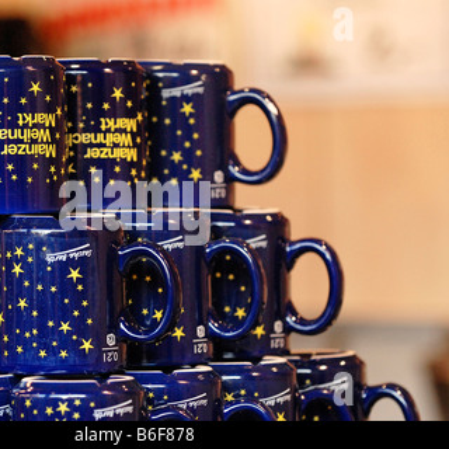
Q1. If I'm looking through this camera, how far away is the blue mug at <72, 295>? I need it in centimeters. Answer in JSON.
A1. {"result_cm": 115.4}

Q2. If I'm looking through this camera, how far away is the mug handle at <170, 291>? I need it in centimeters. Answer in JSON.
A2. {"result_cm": 116.3}

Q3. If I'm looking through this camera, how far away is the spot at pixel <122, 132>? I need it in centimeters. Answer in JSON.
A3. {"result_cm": 126.0}

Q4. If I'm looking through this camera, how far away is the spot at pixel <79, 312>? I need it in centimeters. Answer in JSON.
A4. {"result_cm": 115.5}

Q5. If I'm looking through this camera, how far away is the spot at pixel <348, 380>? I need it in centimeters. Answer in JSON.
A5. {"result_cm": 130.4}

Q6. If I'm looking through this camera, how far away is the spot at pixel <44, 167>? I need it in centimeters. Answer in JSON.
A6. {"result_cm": 120.8}

